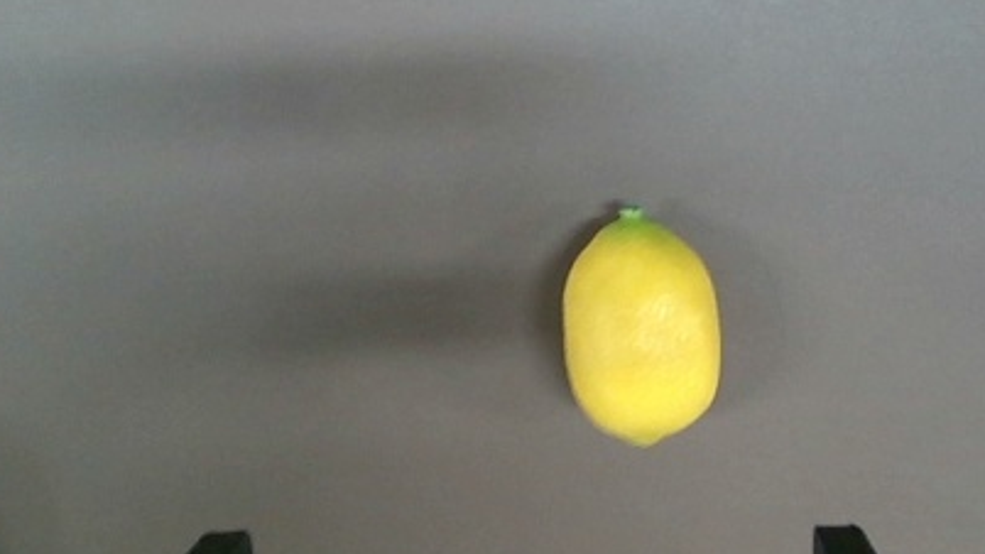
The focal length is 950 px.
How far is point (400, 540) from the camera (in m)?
0.425
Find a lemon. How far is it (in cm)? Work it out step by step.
Location: (638, 307)
Edge pixels: (641, 214), (641, 444)
Size in the image = 444 - 214 = 230 px
Real size ≈ 9.0 cm
Depth = focal length · real size / size in the image = 950 · 9.0 / 230 = 37.2 cm
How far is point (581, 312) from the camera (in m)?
0.364
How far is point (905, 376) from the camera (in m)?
0.410
